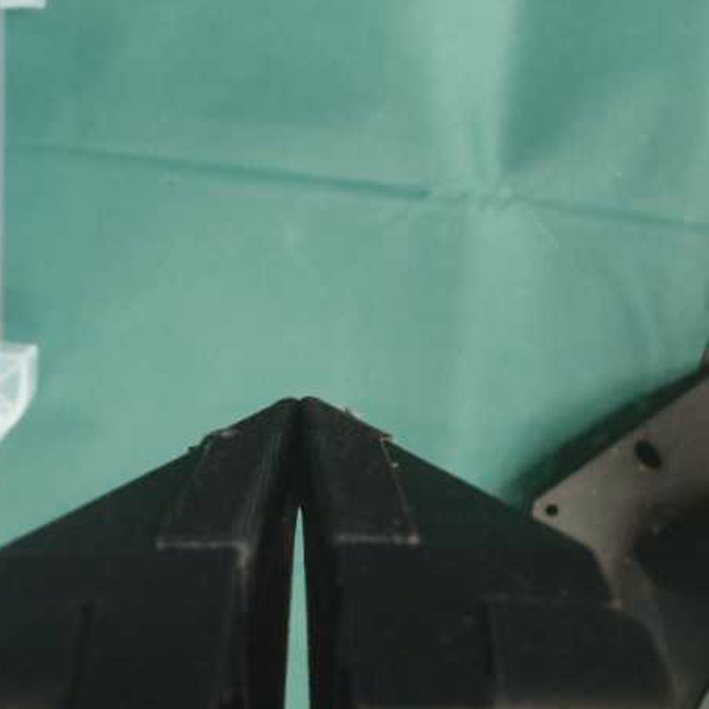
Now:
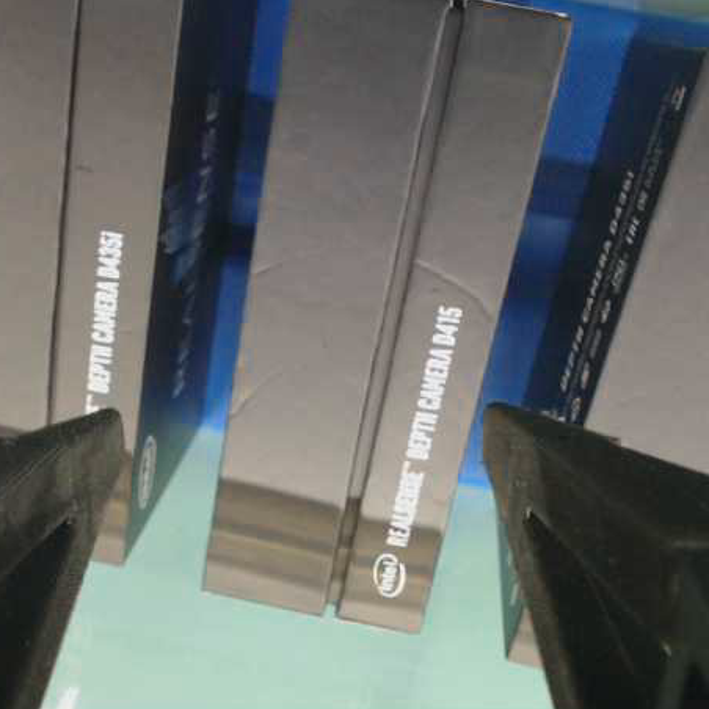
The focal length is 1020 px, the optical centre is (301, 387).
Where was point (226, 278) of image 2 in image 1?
out of view
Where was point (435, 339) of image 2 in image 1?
out of view
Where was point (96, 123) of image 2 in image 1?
out of view
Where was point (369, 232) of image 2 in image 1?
out of view
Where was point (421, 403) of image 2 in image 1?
out of view
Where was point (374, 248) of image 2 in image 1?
out of view
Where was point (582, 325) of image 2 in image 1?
out of view
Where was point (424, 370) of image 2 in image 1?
out of view
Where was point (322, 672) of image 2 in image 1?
out of view
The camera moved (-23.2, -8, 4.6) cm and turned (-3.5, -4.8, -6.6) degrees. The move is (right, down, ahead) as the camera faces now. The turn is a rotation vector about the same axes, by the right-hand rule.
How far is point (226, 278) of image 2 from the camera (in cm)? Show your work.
Match in image 1: out of view, so can't triangulate
Estimated depth: about 31.7 cm
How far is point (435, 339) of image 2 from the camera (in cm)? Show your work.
Match in image 1: out of view, so can't triangulate
Estimated depth: about 21.8 cm
